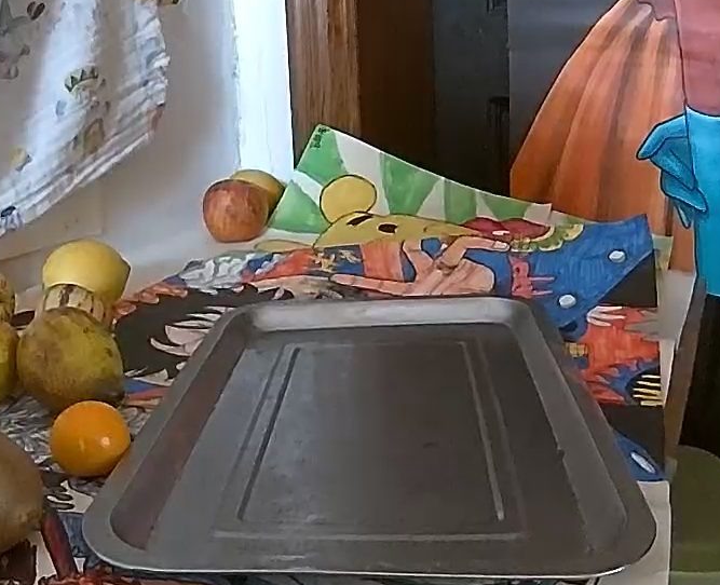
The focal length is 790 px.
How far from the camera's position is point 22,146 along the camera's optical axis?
1.926 ft

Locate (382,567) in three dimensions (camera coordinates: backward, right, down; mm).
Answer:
(-266, 9, 93)

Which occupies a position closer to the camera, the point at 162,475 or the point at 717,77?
the point at 162,475

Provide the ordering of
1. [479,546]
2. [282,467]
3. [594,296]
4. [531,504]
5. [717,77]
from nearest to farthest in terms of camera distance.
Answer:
[479,546] < [531,504] < [282,467] < [594,296] < [717,77]

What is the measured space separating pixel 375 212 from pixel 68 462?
52.7 centimetres

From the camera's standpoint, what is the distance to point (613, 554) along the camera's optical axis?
0.261m

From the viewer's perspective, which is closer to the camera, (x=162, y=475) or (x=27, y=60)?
(x=162, y=475)

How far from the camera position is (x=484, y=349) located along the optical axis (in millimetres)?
469

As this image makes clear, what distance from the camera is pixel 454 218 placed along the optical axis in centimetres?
80.1

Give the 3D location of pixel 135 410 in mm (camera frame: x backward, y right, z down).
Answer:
(-406, -116, 61)

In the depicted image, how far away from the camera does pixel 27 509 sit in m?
0.269

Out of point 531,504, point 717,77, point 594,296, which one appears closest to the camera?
point 531,504

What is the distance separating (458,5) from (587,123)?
0.214 meters

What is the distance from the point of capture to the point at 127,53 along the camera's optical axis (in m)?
0.669

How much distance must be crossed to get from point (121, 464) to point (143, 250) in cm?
44.5

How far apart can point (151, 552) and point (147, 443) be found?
3.27 inches

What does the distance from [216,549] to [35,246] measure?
1.439 ft

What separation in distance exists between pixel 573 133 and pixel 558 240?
1.435ft

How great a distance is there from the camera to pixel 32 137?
1.946 feet

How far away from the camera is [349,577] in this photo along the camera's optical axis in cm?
27.2

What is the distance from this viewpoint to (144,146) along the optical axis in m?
0.715

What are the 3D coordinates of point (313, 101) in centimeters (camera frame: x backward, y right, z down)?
(-83.7, -4.5, -20.1)

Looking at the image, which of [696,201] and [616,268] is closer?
[616,268]
